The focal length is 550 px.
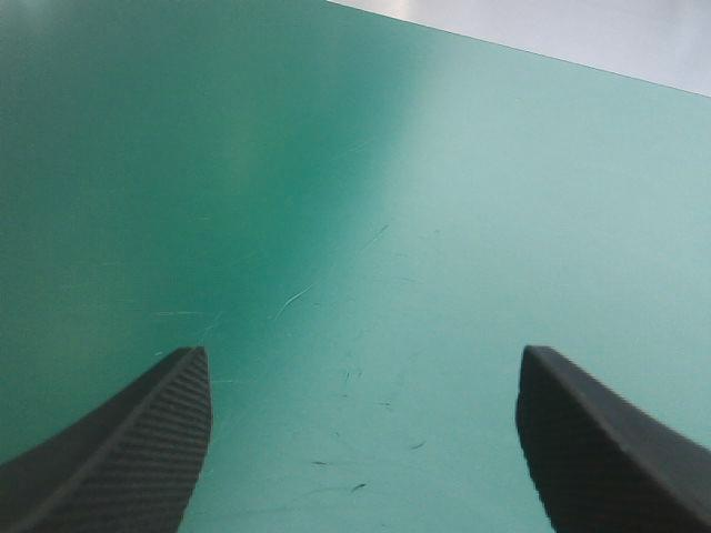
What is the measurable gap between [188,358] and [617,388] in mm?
251

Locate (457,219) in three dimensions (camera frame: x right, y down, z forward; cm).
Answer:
(7.2, -1.5, 38.2)

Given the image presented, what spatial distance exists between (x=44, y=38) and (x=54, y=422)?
401mm

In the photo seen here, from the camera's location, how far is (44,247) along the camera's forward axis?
0.308m

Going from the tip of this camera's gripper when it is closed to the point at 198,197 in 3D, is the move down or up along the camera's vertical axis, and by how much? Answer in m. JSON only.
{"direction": "up", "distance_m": 0.061}

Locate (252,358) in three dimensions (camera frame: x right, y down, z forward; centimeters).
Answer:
(-5.0, 5.8, 27.1)

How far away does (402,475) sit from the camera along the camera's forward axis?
237 millimetres

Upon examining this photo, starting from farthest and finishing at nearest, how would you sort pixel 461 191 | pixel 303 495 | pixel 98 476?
pixel 461 191, pixel 303 495, pixel 98 476

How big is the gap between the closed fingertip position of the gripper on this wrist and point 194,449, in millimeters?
37

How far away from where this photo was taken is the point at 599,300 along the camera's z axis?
0.338 metres

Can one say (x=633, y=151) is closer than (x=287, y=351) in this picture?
No

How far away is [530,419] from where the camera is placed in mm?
114

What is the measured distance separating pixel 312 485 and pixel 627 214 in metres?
0.313

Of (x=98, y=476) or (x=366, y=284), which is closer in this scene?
(x=98, y=476)

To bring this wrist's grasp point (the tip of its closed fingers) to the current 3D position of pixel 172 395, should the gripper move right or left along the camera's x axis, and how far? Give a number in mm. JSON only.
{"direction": "left", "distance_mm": 34}

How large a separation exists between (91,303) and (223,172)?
5.41 inches

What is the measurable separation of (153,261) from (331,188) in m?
0.134

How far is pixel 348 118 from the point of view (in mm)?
471

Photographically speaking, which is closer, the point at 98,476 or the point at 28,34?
the point at 98,476

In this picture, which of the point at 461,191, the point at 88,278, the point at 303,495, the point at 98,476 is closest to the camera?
the point at 98,476

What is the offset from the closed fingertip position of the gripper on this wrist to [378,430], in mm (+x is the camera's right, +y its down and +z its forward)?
(10, 54, 129)

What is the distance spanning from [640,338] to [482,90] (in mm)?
316

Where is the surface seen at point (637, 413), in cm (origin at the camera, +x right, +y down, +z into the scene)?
(4.6, 2.8, 9.0)

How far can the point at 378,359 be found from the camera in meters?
0.281

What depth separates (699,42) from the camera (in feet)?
2.074

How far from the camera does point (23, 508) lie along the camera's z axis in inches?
2.51

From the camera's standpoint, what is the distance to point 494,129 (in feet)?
1.616
